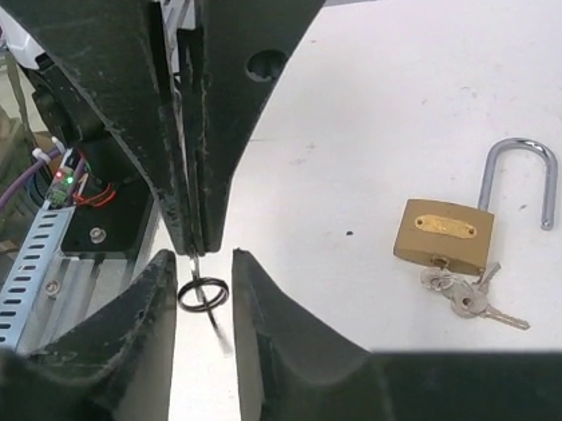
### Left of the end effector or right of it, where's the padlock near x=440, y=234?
right

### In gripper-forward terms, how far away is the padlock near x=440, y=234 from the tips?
4.7 in

